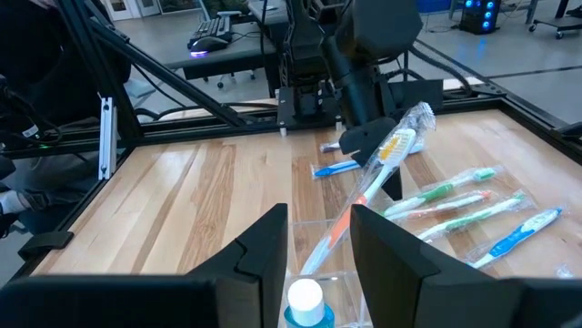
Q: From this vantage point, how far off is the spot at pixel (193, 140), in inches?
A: 22.9 inches.
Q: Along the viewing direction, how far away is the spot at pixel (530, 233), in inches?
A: 12.3 inches.
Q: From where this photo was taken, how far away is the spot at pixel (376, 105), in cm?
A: 31.9 centimetres.
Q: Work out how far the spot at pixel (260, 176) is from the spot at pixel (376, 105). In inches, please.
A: 8.5 inches.
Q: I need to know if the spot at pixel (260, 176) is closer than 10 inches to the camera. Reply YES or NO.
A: NO.
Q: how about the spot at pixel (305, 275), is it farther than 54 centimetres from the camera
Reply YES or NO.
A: NO.
